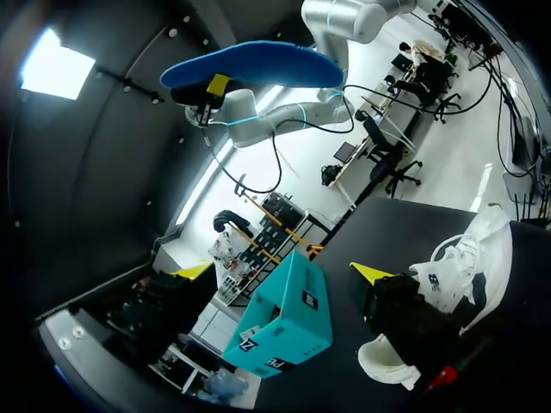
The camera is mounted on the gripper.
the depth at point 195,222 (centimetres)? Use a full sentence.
The estimated depth of point 195,222 from the camera is 366.6 centimetres.

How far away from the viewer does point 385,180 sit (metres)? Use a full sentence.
Point 385,180 lies at roughly 2.700 metres from the camera.

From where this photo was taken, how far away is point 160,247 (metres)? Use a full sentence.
From where the picture was taken, point 160,247 is about 3.137 metres away.

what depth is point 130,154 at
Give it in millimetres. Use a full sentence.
From the viewpoint of this photo, point 130,154 is 2103 millimetres away.

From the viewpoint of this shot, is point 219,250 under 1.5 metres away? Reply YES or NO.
NO

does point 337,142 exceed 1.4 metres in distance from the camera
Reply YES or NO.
YES

